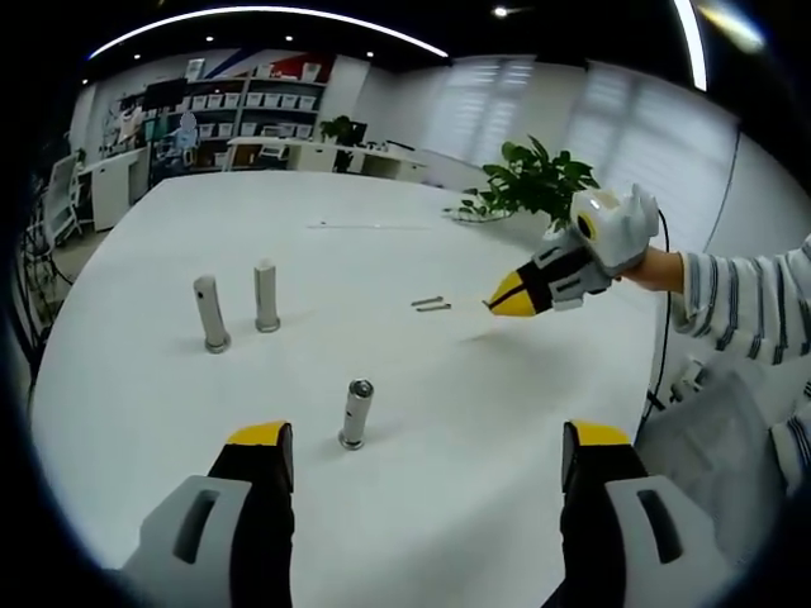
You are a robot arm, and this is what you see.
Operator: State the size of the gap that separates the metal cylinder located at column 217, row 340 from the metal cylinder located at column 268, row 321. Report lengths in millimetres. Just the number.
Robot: 29
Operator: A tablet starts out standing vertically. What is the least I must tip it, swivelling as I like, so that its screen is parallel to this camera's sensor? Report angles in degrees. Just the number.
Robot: 33
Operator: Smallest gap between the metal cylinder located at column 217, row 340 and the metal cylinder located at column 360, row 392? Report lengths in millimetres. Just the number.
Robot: 127
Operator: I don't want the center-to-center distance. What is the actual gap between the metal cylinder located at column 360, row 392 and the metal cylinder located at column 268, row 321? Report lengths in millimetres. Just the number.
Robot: 120
